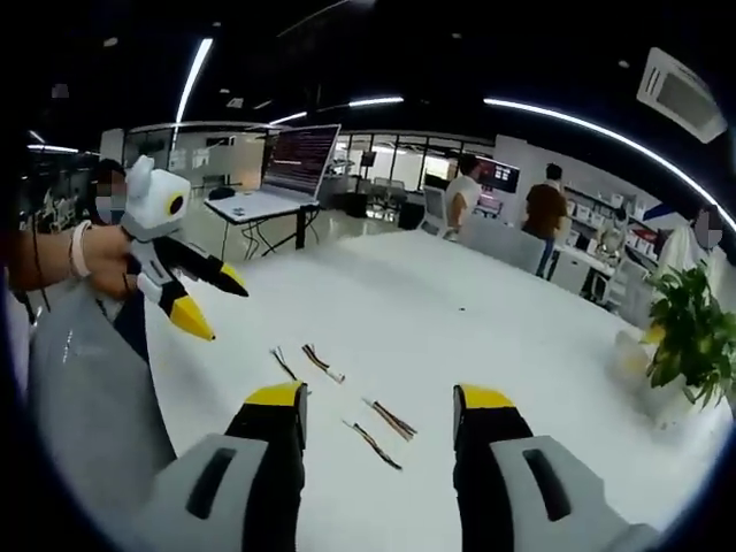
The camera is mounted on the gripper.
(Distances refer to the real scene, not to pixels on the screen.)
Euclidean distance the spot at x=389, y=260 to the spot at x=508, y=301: 396 mm.
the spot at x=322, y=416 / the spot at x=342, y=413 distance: 25 mm.
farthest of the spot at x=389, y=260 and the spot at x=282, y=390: The spot at x=389, y=260.
